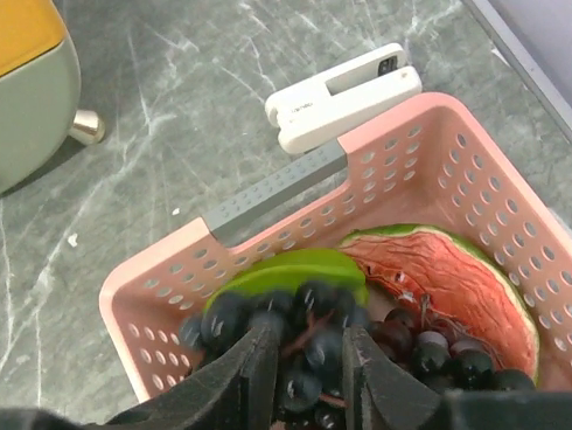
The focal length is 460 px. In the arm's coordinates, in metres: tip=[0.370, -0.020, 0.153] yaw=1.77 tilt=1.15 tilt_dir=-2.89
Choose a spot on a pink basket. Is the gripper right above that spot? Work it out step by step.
Pink basket: at (424, 163)
Where the gripper would land: (332, 347)
Error right in the picture ≈ 0.052 m
Error up in the picture ≈ 0.119 m
Picture right, in the arm's axes = (cos(yaw), sin(yaw)) = (cos(1.77), sin(1.77)) = (-0.198, 0.980)
Picture up, in the arm's axes = (-sin(yaw), cos(yaw)) = (-0.980, -0.198)
Move = error right × picture right + error up × picture up = 0.052 × (-0.198, 0.980) + 0.119 × (-0.980, -0.198) = (-0.127, 0.027) m
New position = tip + move = (0.370, -0.020) + (-0.127, 0.027) = (0.243, 0.007) m
Length of the move = √((-0.127)² + 0.027²) = 0.130 m
Lined up (within 0.02 m)? 0.130 ≥ 0.02, so no
